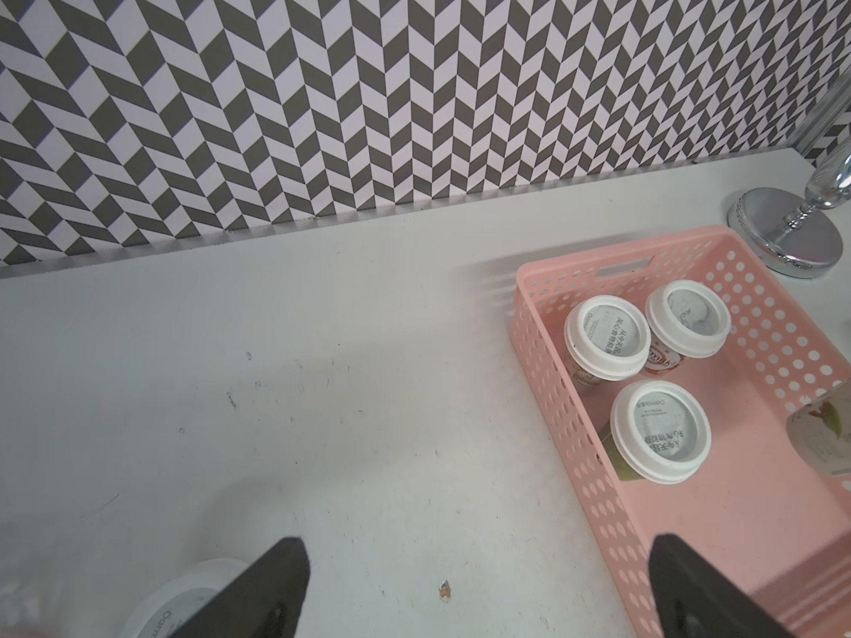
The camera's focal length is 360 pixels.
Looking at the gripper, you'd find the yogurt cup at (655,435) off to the right in this shot.
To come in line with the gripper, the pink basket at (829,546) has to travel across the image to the left.
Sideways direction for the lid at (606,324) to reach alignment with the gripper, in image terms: left.
